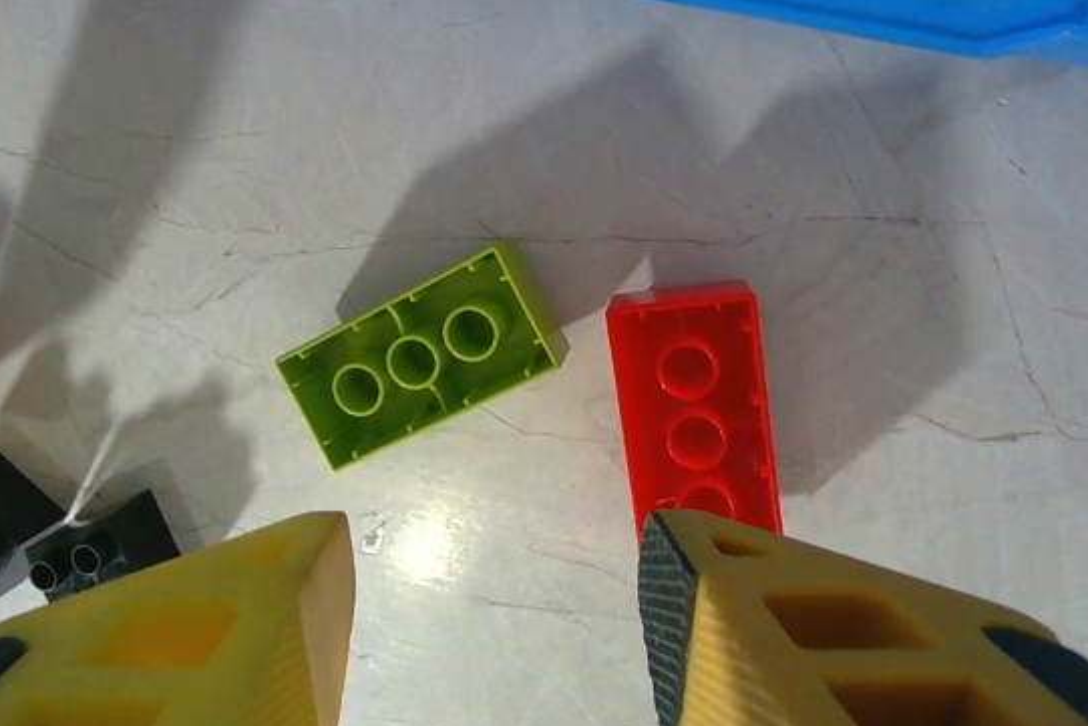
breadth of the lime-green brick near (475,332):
0.031 meters
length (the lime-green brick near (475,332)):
0.065 meters
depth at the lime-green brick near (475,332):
0.189 meters
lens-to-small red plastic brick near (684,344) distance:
0.171 meters
